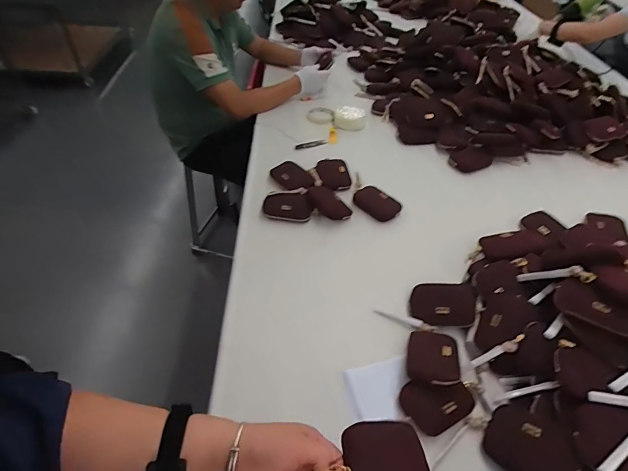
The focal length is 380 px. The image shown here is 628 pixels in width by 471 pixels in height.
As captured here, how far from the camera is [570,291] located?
59.7cm

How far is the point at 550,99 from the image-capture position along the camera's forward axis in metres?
1.199

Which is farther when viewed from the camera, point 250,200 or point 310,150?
point 310,150

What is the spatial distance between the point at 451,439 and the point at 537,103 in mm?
1076

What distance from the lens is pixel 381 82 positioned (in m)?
1.466

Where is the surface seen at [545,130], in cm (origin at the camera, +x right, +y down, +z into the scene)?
(68.3, -30.8, 112.0)

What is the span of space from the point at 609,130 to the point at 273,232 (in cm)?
103.5

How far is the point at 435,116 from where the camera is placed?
1182 mm

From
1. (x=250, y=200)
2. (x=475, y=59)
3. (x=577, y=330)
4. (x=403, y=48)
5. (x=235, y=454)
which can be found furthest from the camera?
(x=403, y=48)

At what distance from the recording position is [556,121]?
1199mm

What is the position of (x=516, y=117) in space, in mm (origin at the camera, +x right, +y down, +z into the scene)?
(634, -370, 1192)

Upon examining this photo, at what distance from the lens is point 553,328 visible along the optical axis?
590 mm

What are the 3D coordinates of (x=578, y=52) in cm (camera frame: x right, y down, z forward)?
(121.3, -84.0, 175.1)

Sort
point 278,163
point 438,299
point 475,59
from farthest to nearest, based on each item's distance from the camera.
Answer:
point 475,59
point 278,163
point 438,299

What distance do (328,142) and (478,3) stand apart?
1.843 metres

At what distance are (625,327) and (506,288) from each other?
0.180m

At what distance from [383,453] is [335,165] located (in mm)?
768

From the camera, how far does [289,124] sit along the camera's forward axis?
49.54 inches

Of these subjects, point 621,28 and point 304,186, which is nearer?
point 304,186

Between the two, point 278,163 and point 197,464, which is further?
point 278,163

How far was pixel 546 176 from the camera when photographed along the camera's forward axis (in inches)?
43.05

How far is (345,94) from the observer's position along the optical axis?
4.534 feet

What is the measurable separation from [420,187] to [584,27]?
1.395 meters
